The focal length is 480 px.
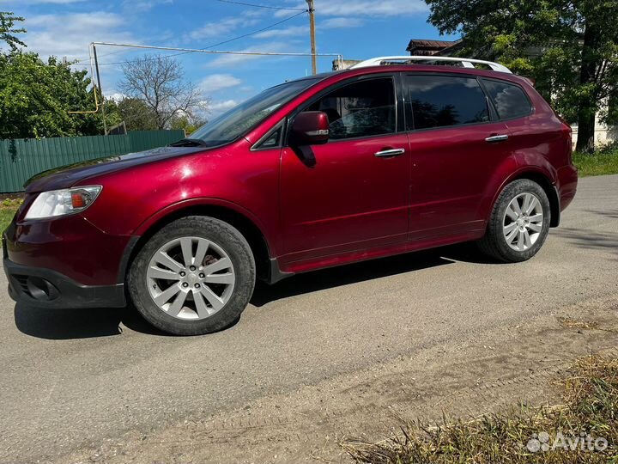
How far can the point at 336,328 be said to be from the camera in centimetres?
336

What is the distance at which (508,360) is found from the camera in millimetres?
2768

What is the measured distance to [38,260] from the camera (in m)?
2.99

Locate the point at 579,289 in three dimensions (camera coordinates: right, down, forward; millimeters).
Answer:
(2218, 467, 3932)

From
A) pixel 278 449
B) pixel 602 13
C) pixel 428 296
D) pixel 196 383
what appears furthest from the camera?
pixel 602 13

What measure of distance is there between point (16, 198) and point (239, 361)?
15.1m

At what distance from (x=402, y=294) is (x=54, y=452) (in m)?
2.72

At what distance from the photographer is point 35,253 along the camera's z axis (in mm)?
2996

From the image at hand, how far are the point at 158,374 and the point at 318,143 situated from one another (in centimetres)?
194

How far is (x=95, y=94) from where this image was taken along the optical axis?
71.6 feet

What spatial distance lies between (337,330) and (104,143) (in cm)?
1687

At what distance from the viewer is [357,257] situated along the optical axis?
3857mm

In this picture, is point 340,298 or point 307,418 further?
point 340,298

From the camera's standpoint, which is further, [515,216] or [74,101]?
[74,101]

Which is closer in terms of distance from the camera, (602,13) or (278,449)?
(278,449)

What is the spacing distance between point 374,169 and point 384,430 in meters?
2.14

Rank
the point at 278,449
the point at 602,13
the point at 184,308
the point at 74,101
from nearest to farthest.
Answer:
the point at 278,449 < the point at 184,308 < the point at 602,13 < the point at 74,101

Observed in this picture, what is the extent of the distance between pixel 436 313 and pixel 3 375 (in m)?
2.87

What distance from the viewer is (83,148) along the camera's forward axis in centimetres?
1728

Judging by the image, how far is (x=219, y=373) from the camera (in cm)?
279

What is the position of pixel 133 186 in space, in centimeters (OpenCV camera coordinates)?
(-111, -29, 304)

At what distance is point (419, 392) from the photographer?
8.09 feet

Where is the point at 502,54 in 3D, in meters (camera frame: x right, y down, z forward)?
(7.34, -6.72, 18.20)
